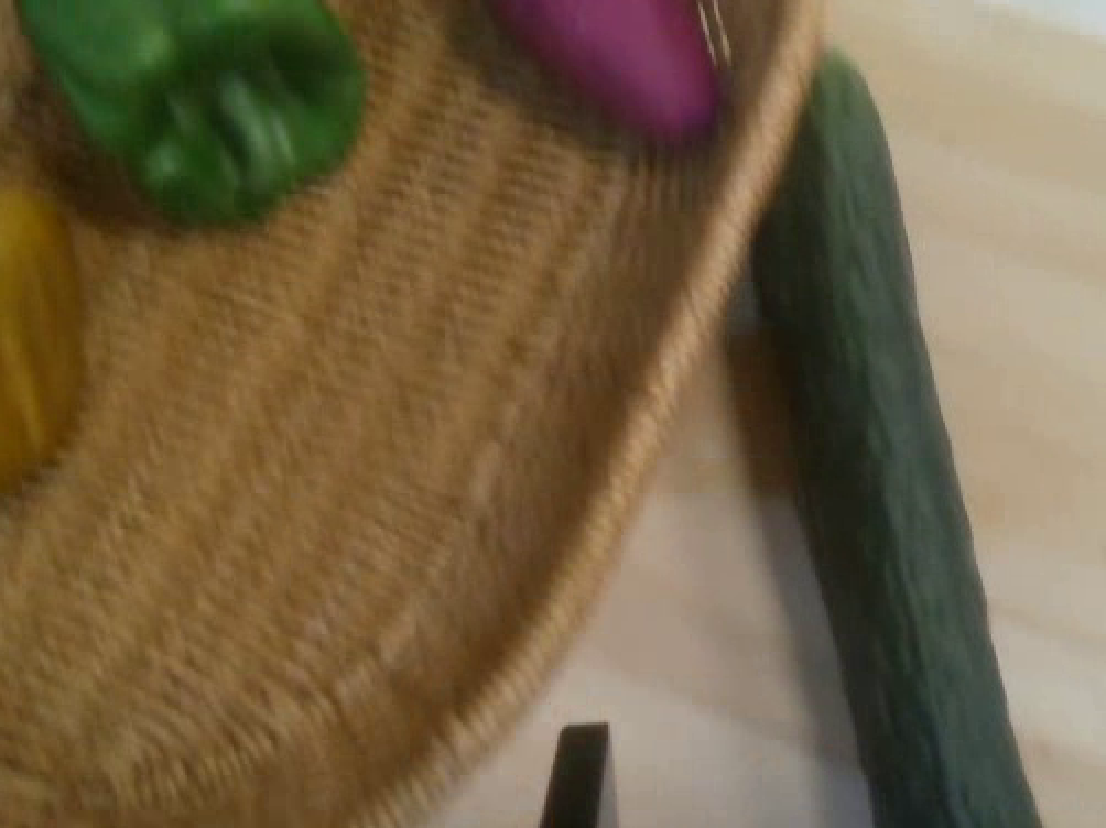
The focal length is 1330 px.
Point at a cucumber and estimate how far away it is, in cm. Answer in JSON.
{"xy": [886, 529], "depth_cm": 28.9}
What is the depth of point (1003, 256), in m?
0.339
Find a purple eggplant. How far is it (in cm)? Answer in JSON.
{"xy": [613, 56], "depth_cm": 32.7}
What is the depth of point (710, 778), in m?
0.305
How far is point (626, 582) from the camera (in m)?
0.318
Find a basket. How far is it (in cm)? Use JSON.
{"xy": [393, 551], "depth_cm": 31.7}
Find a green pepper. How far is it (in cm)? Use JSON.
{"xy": [205, 89], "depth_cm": 31.0}
